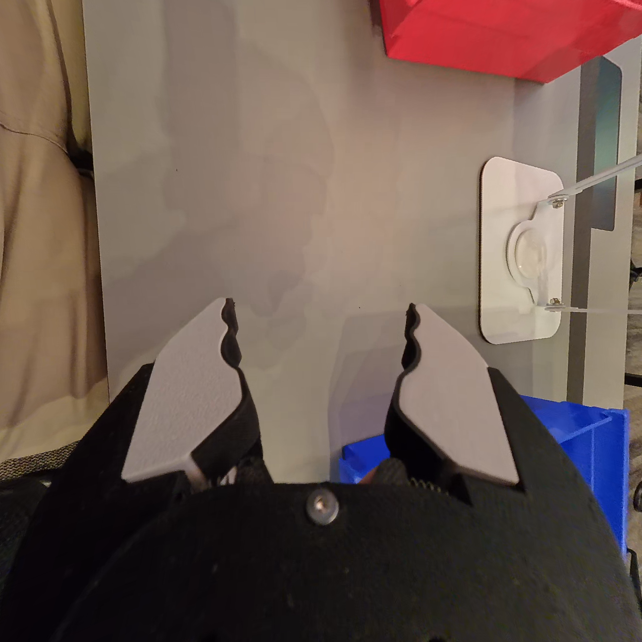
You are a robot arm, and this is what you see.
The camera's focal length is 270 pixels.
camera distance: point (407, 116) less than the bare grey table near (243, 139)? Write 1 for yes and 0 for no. 0
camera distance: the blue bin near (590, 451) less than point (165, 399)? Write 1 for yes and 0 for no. 0
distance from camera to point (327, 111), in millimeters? 239
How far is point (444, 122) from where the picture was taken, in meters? 0.29
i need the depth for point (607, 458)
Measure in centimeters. 29
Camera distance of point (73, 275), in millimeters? 186
